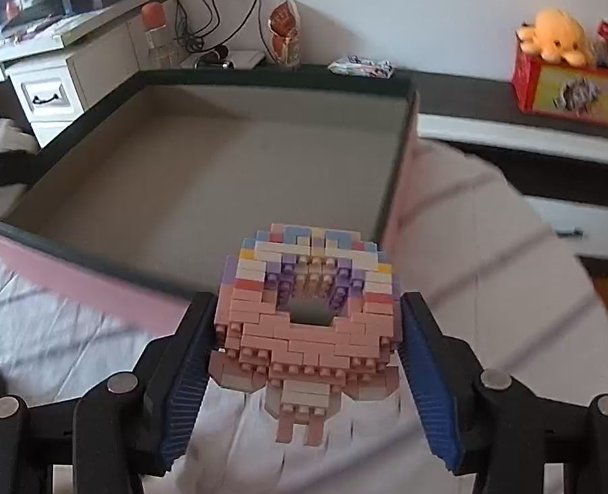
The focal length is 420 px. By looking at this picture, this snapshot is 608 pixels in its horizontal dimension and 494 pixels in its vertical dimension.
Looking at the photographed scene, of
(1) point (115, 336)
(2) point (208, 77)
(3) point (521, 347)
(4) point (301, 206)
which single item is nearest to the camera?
(3) point (521, 347)

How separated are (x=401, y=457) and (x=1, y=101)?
2.41 m

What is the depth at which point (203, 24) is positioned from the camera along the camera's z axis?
1221mm

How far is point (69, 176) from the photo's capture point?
1.048ft

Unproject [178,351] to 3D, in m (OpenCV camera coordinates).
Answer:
(-0.027, 0.023, 0.086)

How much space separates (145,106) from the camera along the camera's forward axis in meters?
0.40

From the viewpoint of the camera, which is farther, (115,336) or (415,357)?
(115,336)

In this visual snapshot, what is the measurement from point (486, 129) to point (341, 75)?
0.72 m

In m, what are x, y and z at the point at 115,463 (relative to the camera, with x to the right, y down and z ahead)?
(-0.030, 0.036, 0.055)

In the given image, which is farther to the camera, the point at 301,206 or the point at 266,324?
the point at 301,206

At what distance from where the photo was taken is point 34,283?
0.26 metres

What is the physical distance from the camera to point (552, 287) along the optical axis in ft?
0.72

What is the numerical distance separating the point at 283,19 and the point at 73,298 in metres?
1.09

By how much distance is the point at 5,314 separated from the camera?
0.24 m

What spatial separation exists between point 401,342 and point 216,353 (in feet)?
0.16

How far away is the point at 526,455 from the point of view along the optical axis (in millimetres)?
56

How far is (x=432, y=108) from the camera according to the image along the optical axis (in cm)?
98.0

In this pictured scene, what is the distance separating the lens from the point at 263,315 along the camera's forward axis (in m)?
0.10

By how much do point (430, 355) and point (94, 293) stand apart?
0.661ft

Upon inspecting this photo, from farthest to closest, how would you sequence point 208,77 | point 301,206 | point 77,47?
point 77,47 > point 208,77 > point 301,206

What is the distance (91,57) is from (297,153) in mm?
891

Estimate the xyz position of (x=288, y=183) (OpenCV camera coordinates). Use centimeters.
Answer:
(-1.2, -4.7, 31.0)

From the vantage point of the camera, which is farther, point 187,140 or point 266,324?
point 187,140
